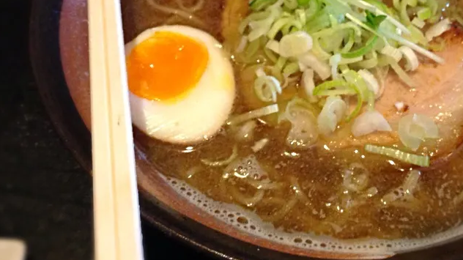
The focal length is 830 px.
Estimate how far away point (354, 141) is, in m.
0.311
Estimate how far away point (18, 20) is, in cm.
36.0
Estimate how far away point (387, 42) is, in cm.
32.2
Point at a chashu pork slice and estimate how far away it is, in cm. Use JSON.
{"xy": [438, 97], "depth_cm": 32.6}
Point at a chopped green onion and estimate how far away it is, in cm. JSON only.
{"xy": [398, 154], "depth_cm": 30.7}
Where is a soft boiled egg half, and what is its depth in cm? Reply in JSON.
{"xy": [179, 83], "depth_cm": 31.3}
